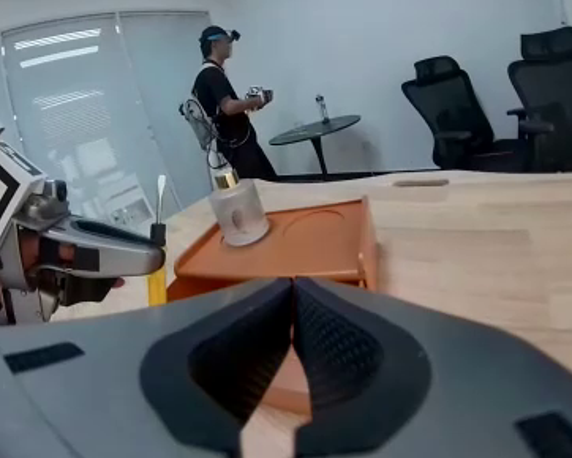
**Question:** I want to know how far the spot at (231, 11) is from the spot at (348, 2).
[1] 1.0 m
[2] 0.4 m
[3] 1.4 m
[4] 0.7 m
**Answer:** [3] 1.4 m

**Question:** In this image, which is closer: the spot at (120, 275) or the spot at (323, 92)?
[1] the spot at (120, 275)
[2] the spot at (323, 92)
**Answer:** [1] the spot at (120, 275)

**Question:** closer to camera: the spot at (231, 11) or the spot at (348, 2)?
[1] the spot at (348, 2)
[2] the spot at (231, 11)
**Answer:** [1] the spot at (348, 2)

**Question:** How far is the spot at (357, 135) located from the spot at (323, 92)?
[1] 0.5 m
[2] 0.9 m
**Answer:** [1] 0.5 m

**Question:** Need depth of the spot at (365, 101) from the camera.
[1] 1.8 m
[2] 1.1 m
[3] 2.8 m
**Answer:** [1] 1.8 m

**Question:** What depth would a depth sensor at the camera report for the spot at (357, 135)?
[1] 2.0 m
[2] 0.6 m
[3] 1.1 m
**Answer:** [1] 2.0 m

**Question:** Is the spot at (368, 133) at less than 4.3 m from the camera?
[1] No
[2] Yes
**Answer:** [2] Yes

